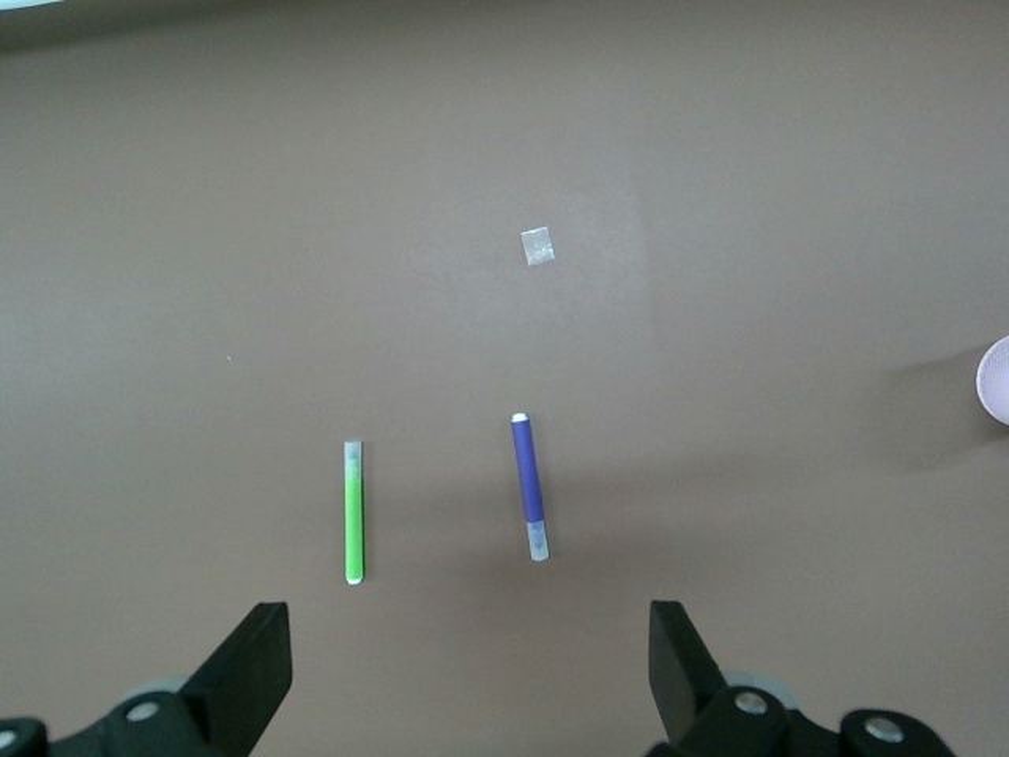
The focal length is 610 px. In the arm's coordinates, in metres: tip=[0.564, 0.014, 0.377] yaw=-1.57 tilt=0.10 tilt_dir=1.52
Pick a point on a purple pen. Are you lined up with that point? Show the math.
Purple pen: pixel (521, 421)
Spot straight below the gripper: (539, 419)
Error right in the picture ≈ -0.016 m
Error up in the picture ≈ -0.001 m
Picture right, in the arm's axes = (cos(yaw), sin(yaw)) = (cos(-1.57), sin(-1.57)) = (0.001, -1.000)
Picture up, in the arm's axes = (-sin(yaw), cos(yaw)) = (1.000, 0.001)
Move = error right · picture right + error up · picture up = -0.016 · (0.001, -1.000) + (-0.001) · (1.000, 0.001) = (-0.001, 0.016) m
Target = tip + move = (0.564, 0.014) + (-0.001, 0.016) = (0.563, 0.030) m
Distance to move = √((-0.001)² + 0.016²) = 0.016 m
Lined up (within 0.02 m)? 0.016 < 0.02, so yes
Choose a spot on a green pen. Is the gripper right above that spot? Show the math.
Green pen: pixel (352, 448)
Spot straight below the gripper: (539, 419)
Error right in the picture ≈ -0.170 m
Error up in the picture ≈ -0.026 m
Picture right, in the arm's axes = (cos(yaw), sin(yaw)) = (cos(-1.57), sin(-1.57)) = (0.001, -1.000)
Picture up, in the arm's axes = (-sin(yaw), cos(yaw)) = (1.000, 0.001)
Move = error right · picture right + error up · picture up = -0.170 · (0.001, -1.000) + (-0.026) · (1.000, 0.001) = (-0.026, 0.170) m
Target = tip + move = (0.564, 0.014) + (-0.026, 0.170) = (0.538, 0.184) m
Distance to move = √((-0.026)² + 0.170²) = 0.172 m
Lined up (within 0.02 m)? 0.172 ≥ 0.02, so no
